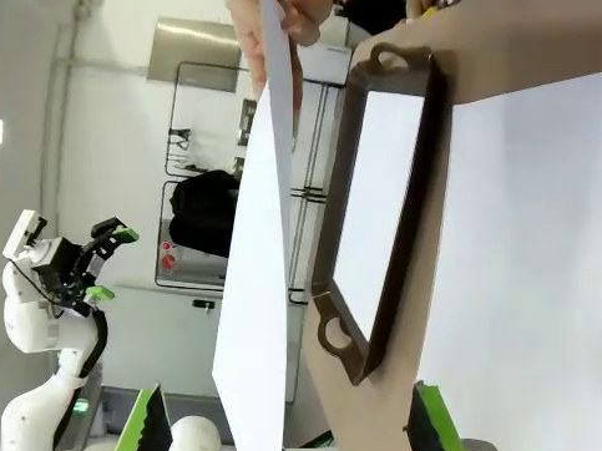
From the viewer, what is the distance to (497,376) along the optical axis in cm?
29.4

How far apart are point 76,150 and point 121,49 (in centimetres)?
106.8

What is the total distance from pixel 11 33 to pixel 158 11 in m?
1.519

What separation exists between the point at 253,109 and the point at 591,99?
4.010m

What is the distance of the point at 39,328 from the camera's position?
0.640m

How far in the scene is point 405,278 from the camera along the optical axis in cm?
47.3

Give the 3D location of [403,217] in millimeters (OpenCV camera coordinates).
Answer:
(103, -9, 445)

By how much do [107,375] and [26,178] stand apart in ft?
8.096

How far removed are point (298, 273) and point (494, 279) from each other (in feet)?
13.732

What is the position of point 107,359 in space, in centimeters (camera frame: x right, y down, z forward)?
(-216.3, 147.3, 454.5)

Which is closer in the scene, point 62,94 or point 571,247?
point 571,247

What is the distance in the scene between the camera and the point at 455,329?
0.363 metres

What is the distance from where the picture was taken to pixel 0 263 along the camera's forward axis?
289.6 cm

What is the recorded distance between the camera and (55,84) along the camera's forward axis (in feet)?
11.932

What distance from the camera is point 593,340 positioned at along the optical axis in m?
0.212

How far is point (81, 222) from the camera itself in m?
4.117

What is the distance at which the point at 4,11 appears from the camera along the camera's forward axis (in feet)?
8.033

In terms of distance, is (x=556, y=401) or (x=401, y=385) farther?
(x=401, y=385)

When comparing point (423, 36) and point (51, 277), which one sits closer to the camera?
point (423, 36)

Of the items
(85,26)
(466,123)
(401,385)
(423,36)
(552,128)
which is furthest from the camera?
(85,26)

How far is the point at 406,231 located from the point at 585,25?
0.271 m

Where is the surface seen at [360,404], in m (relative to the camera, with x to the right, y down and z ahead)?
(0.079, 0.230, 0.545)

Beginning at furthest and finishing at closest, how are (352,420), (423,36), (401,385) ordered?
(352,420), (423,36), (401,385)
